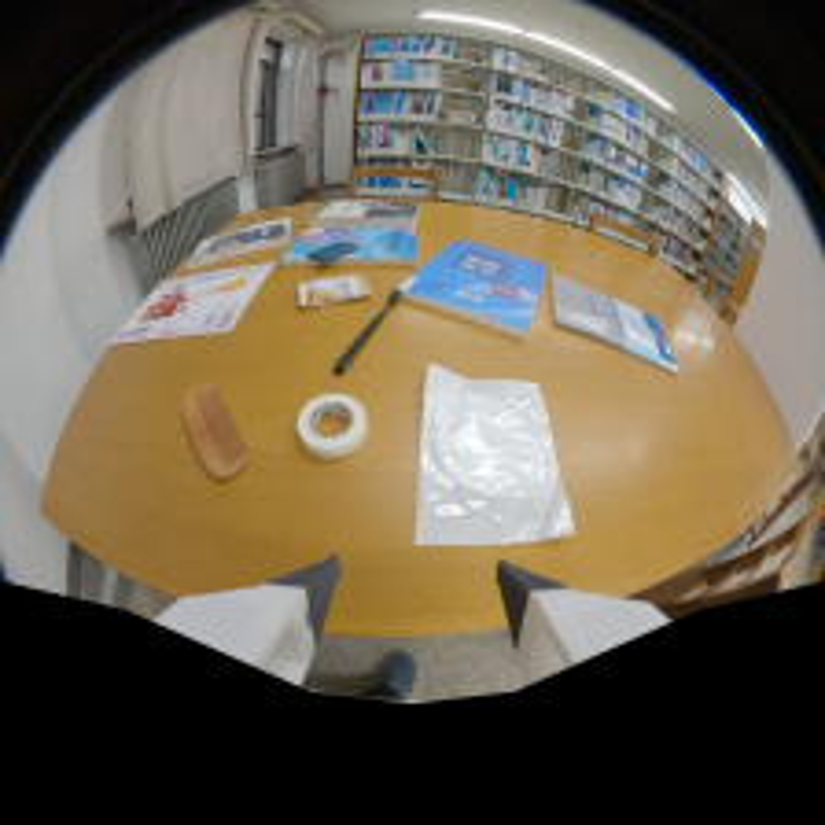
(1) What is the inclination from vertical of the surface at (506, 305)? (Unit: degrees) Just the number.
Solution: 89
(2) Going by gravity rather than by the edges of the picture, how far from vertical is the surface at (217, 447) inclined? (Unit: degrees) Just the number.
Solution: 84
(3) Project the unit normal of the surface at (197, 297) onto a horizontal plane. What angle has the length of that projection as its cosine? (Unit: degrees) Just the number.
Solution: 90
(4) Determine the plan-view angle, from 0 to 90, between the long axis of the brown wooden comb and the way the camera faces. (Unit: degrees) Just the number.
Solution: 45
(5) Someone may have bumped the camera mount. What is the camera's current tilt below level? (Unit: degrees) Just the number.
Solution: 51
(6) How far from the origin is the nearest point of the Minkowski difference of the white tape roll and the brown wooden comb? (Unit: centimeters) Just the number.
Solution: 5.4
